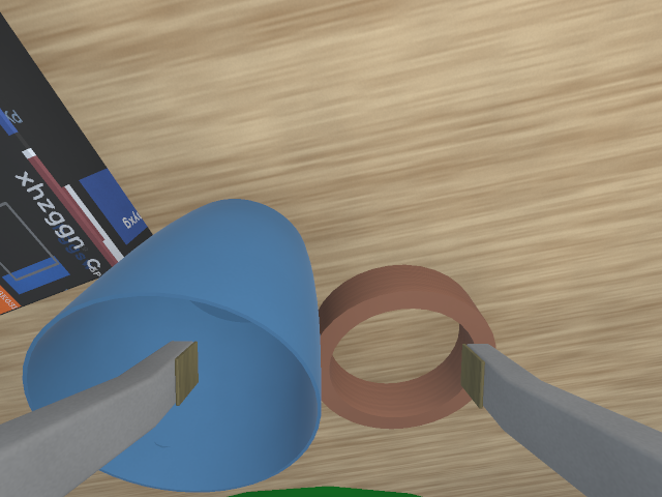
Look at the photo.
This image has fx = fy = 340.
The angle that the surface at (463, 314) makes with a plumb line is 90 degrees.
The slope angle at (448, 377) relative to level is 90 degrees.
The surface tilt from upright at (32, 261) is 90 degrees.
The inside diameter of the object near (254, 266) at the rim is 3.1 inches.
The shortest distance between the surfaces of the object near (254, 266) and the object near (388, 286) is 0.4 inches.
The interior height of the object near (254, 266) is 3.2 inches.
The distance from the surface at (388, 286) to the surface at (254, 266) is 3.1 inches.
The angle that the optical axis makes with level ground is 63 degrees.
